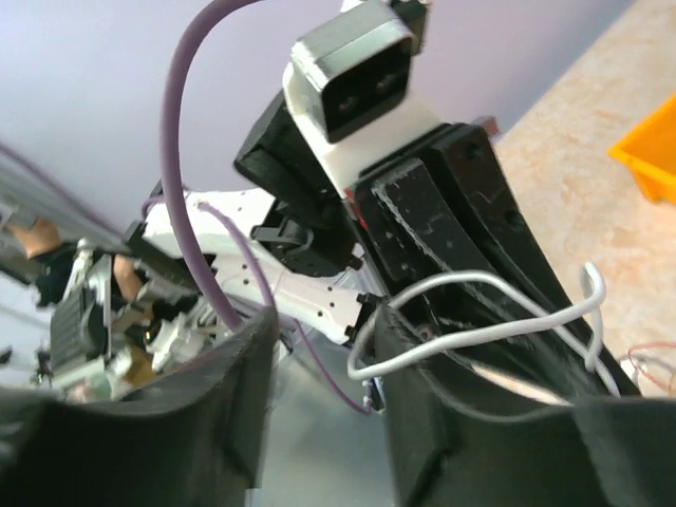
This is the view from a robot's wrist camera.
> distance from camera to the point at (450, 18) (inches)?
approx. 26.6in
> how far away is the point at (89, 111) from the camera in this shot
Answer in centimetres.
approx. 62.5cm
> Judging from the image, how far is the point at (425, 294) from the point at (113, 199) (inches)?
approx. 26.5in
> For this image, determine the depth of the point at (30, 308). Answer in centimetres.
approx. 279.7cm
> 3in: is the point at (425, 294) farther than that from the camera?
yes
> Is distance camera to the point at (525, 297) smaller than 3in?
no
